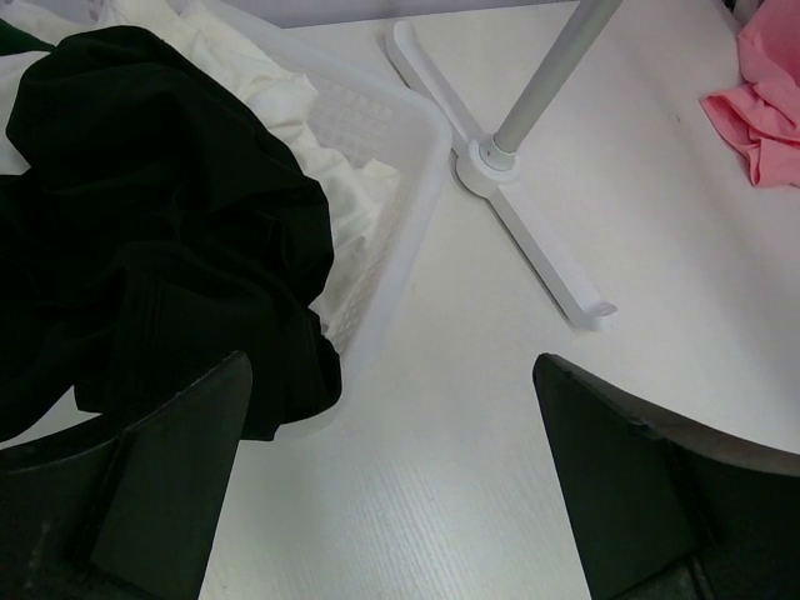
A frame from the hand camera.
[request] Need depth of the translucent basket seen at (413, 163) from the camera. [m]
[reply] 0.368 metres
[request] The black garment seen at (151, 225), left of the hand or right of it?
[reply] Left
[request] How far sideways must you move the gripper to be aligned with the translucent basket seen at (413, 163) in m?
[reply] Right: 0.009 metres
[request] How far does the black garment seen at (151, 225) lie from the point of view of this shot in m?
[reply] 0.246 metres
